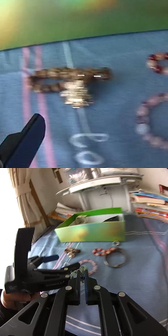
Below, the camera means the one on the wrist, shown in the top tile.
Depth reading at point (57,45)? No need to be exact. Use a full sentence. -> The camera is separated from point (57,45) by 202 millimetres.
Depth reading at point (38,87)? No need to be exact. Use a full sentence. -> The camera is separated from point (38,87) by 164 millimetres.
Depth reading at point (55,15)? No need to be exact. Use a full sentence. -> The camera is separated from point (55,15) by 175 millimetres.
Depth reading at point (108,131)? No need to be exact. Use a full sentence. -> The camera is separated from point (108,131) by 139 millimetres.
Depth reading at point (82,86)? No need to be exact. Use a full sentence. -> The camera is separated from point (82,86) by 150 millimetres.
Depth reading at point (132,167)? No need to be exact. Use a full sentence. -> The camera is separated from point (132,167) by 120 millimetres.
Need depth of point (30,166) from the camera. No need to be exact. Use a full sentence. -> Seen from the camera, point (30,166) lies at a depth of 124 millimetres.
